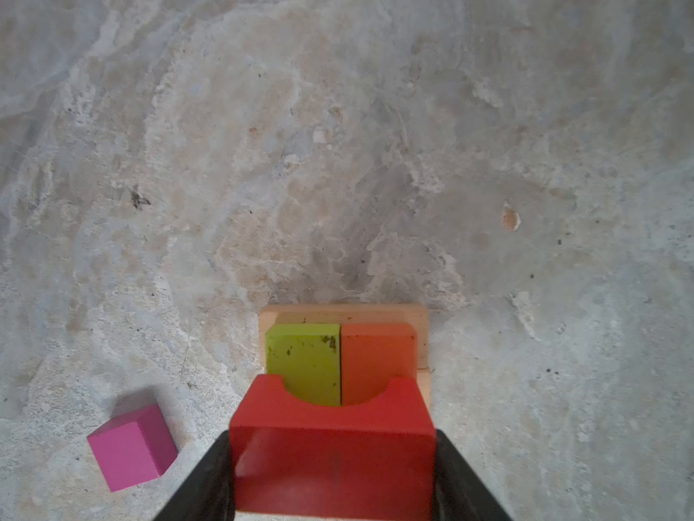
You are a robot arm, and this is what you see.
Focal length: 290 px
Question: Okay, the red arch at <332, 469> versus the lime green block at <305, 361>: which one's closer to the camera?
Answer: The red arch

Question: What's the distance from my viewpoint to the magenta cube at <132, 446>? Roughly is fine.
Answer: 132 mm

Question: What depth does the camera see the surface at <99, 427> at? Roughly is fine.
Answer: 148 mm

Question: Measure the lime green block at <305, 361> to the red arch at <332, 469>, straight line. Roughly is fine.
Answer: 39 mm

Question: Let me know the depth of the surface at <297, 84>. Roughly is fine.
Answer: 135 mm

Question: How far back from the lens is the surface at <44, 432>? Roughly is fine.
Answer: 148 mm

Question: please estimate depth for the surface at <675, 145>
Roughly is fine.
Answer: 135 mm

